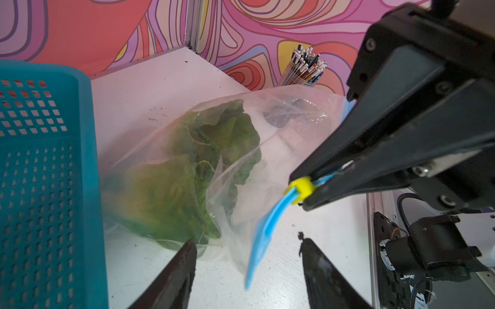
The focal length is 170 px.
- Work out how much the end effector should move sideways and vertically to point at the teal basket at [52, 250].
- That's 24.0 centimeters to the left and 10.8 centimeters down.
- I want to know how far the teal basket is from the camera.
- About 21.1 centimeters.
